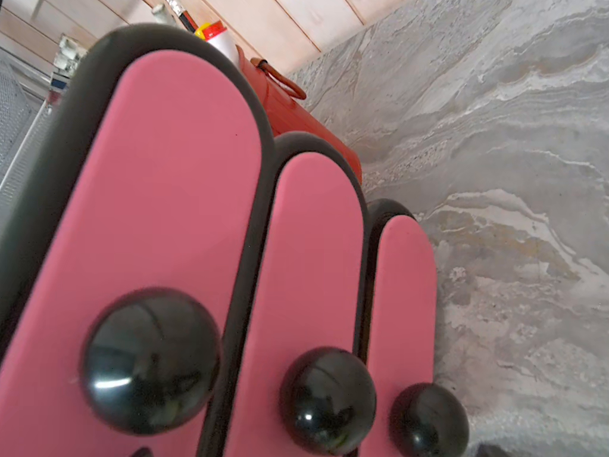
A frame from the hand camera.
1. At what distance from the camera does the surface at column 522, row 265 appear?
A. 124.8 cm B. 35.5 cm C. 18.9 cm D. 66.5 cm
C
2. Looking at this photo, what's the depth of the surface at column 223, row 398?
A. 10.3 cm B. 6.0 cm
A
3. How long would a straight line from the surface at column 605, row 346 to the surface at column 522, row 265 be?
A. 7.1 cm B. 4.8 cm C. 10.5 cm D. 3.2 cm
B
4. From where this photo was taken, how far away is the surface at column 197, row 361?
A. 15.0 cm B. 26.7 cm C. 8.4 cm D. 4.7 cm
C
